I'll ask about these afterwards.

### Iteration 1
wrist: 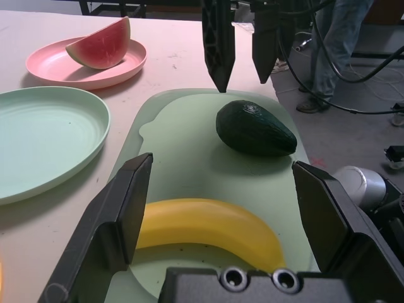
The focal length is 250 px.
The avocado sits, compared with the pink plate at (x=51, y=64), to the right in the photo.
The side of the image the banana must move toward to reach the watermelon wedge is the left.
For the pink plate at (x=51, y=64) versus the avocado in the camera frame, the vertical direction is up.

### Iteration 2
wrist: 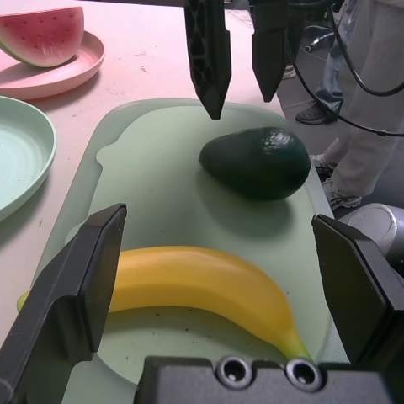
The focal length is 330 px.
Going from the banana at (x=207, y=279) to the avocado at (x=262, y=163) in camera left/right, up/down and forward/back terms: 1.8 inches right, 3.0 inches up and 2.5 inches forward.
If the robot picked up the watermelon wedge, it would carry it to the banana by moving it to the right in the frame.
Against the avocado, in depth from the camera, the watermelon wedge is farther.
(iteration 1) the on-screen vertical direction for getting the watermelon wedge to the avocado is down
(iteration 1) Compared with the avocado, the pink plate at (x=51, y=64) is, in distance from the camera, farther.
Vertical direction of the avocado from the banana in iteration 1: up
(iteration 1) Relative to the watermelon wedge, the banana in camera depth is closer.
